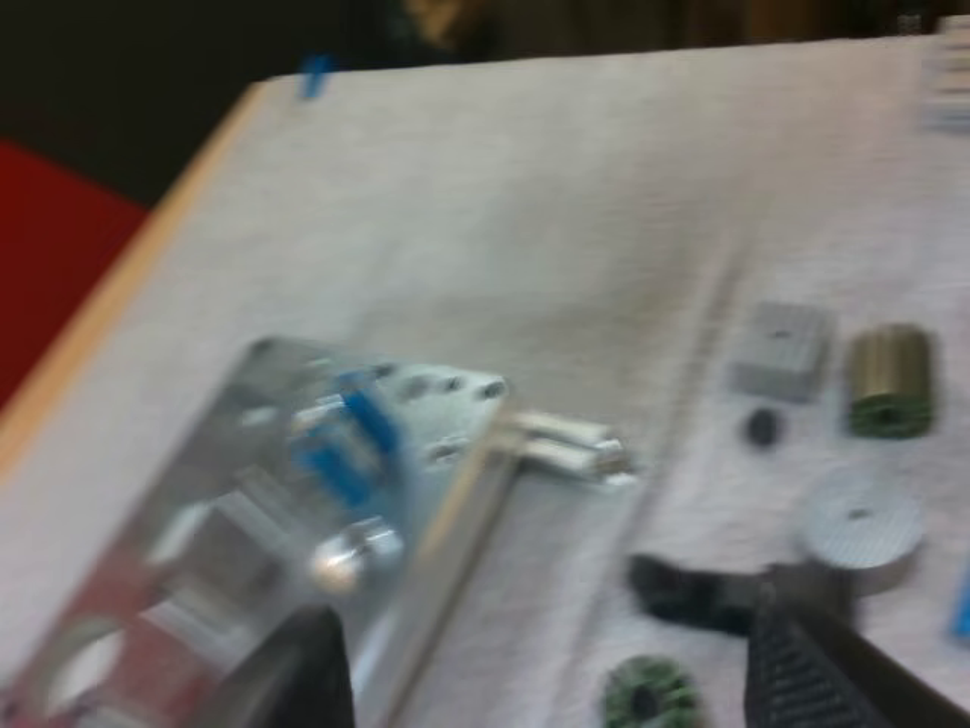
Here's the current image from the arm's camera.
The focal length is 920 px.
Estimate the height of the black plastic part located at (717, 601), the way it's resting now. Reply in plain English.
I'd say 3.2 centimetres.
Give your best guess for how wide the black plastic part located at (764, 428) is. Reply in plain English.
Somewhere near 1.7 centimetres.
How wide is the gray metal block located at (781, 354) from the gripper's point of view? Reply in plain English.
Somewhere near 4.0 centimetres.
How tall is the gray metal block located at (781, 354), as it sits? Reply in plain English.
It stands 2.6 centimetres high.
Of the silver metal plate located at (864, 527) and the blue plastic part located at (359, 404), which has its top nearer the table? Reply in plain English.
The silver metal plate is less tall.
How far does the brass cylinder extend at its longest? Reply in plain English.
Somewhere around 5.1 centimetres.
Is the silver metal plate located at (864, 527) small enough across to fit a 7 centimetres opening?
yes
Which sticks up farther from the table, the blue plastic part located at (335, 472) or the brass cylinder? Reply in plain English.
It's the blue plastic part.
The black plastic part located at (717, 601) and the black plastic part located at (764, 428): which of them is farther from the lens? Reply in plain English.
The black plastic part located at (764, 428), by depth.
